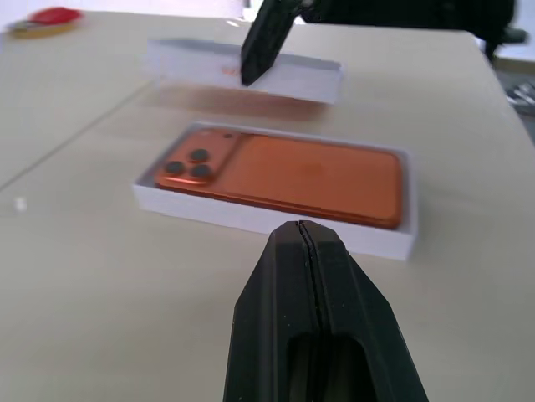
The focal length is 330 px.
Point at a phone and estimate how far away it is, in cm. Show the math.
Location: (311, 177)
Edge pixels: (170, 155), (402, 192)
Apparent size = √((402 - 170)² + (192 - 155)²) = 235 px
Actual size ≈ 15.7 cm
Distance from the camera = focal length × actual size / apparent size = 330 × 15.7 / 235 = 22.0 cm
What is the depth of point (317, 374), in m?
0.06
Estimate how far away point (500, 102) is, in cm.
34.1
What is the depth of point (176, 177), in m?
0.21
